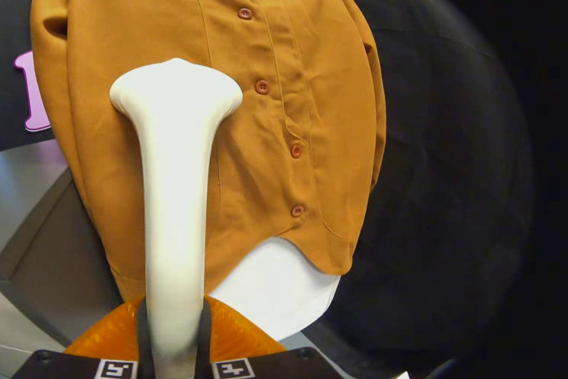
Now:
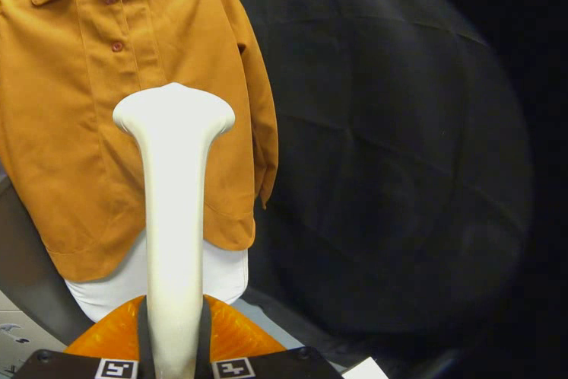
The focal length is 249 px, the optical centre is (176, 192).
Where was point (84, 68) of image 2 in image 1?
[200, 31]
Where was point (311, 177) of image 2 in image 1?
[379, 193]
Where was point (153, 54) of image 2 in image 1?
[288, 32]
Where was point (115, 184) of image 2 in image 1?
[229, 192]
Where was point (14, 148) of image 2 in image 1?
[83, 126]
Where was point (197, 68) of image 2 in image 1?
[331, 60]
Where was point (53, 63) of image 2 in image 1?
[157, 17]
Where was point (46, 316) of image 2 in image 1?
hidden
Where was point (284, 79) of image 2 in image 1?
hidden
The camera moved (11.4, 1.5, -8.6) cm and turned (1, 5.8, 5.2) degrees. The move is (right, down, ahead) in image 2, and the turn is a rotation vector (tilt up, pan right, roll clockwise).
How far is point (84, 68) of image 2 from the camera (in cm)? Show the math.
In image 1: (200, 31)
Lens distortion: too large to triangulate
Estimated depth ≈ 28.3 cm
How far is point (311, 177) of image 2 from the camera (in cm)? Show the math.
In image 1: (379, 193)
Lens distortion: too large to triangulate
Estimated depth ≈ 69.4 cm
